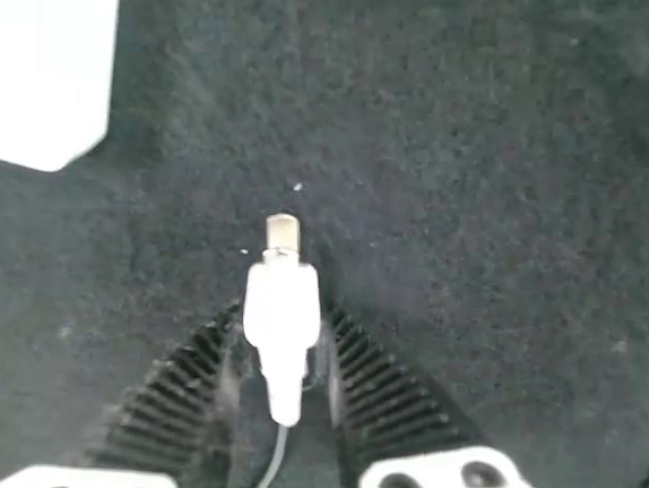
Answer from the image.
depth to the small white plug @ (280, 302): 10.7cm.
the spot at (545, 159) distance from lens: 10.1cm.
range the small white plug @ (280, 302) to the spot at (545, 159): 6.0cm.
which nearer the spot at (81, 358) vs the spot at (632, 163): The spot at (632, 163).
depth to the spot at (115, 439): 8.4cm.
